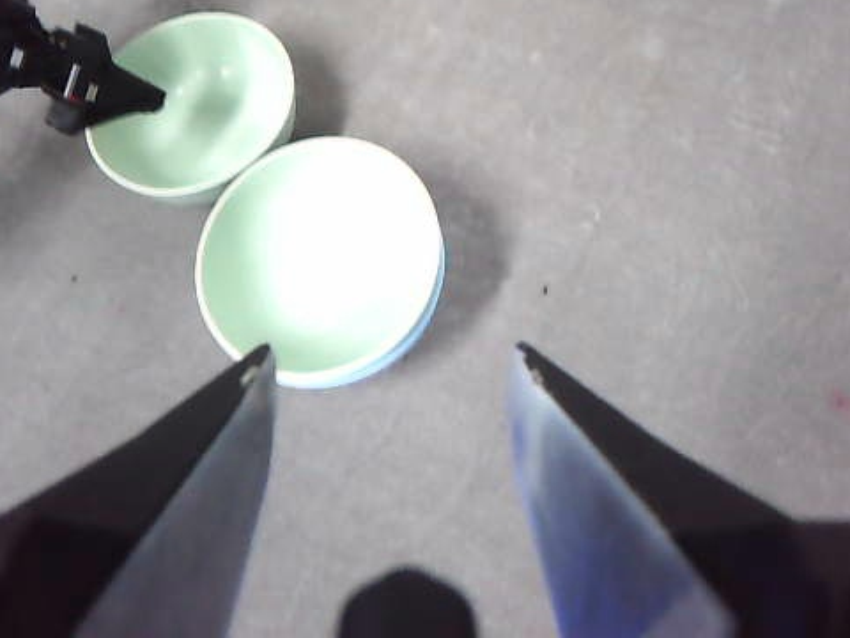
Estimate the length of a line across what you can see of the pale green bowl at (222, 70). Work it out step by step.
Actual size ≈ 13.3 cm
Edge pixels: (107, 173), (273, 35)
Size in pixels = √((273 - 107)² + (173 - 35)²) = 216 px
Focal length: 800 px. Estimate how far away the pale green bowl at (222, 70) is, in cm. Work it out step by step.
Depth = focal length · actual size / size in pixels = 800 · 13.3 / 216 = 49.3 cm
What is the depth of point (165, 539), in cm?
8.2
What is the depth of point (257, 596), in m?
0.42
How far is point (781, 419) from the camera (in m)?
0.41
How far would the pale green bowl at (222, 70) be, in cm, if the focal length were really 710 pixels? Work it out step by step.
Depth = focal length · actual size / size in pixels = 710 · 13.3 / 216 = 43.7 cm
